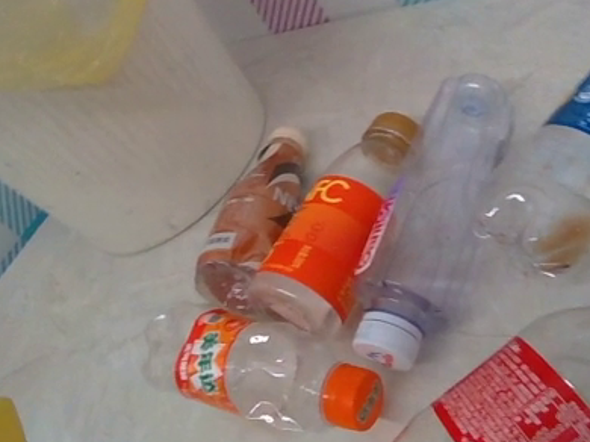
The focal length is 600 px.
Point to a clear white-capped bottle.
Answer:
(428, 215)

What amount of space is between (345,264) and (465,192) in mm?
76

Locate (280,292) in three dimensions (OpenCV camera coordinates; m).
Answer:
(-0.008, 0.039, 0.326)

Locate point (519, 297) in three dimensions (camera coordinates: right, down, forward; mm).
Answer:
(118, 40, 310)

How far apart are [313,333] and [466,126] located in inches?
5.86

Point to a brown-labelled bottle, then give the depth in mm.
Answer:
[247, 226], 382 mm

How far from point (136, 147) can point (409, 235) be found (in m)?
0.244

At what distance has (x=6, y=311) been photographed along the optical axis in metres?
0.617

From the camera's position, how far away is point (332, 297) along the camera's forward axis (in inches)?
12.65

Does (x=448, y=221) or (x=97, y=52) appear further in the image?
(x=97, y=52)

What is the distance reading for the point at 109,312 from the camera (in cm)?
51.1

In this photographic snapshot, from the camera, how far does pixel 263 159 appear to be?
0.448m

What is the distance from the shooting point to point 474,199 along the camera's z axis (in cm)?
32.3

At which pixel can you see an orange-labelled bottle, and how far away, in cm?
[322,245], 33.0 cm

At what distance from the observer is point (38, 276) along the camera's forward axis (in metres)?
0.623

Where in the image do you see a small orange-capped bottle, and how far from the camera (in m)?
(262, 371), 0.307 m

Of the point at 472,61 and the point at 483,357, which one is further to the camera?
the point at 472,61

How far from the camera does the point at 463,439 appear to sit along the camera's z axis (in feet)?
0.714

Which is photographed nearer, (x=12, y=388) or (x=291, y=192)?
(x=291, y=192)

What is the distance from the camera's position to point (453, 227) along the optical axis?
0.311 meters

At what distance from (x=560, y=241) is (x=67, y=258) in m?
0.494
